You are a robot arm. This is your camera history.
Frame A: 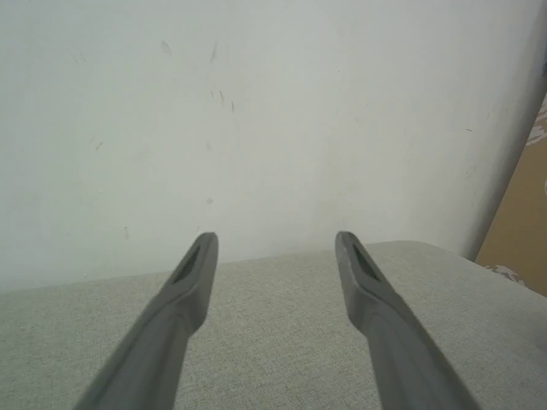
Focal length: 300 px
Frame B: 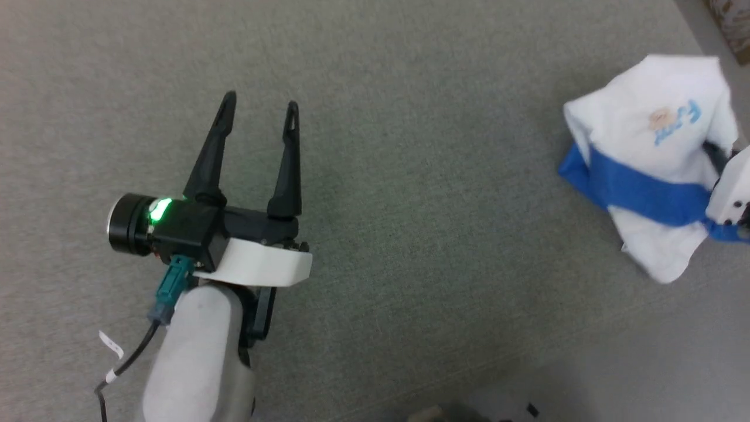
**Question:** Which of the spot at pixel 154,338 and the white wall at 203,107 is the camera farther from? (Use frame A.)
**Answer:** The white wall at 203,107

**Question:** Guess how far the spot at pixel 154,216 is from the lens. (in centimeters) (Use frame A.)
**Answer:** 47.2 cm

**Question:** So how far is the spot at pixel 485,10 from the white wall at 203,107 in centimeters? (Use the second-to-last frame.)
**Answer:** 60.4 cm

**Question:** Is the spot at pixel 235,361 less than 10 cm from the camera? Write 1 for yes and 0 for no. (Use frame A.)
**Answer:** 0

